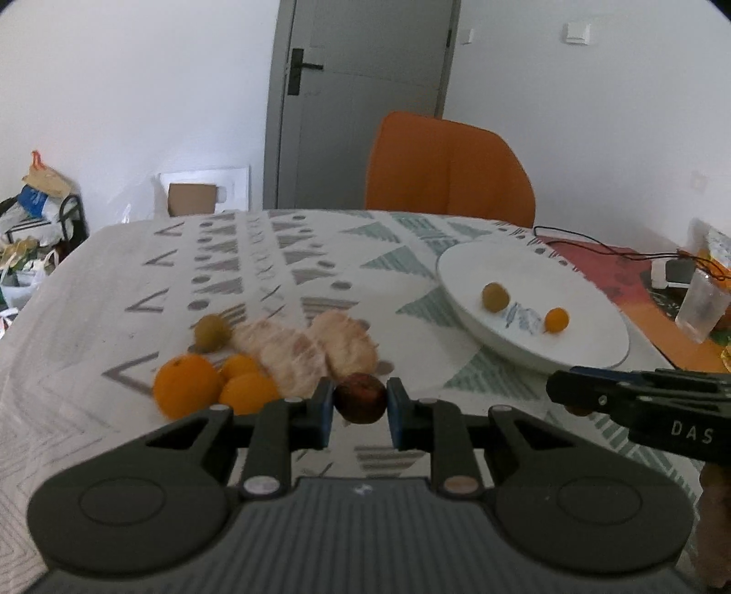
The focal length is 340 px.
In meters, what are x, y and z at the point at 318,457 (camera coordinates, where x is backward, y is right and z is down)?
(-0.175, -0.025, 0.084)

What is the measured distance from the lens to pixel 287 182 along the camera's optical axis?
1547 mm

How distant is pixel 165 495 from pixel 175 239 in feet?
1.244

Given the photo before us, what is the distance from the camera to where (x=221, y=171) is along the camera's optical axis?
1.411m

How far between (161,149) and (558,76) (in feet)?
5.490

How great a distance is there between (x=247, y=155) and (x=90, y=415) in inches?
60.24

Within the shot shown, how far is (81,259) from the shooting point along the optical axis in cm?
30.6

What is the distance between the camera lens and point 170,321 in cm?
23.9

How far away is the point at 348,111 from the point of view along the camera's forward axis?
1.431 metres

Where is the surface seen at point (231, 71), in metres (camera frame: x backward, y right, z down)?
(-1.170, -0.586, -1.047)

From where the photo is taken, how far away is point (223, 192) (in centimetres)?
146.2

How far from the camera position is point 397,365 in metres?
0.242

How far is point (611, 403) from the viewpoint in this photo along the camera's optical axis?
13.1cm

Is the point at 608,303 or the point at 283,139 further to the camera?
the point at 283,139

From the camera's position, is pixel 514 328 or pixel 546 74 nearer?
pixel 514 328

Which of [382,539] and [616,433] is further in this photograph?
[616,433]

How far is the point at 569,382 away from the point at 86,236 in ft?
6.433
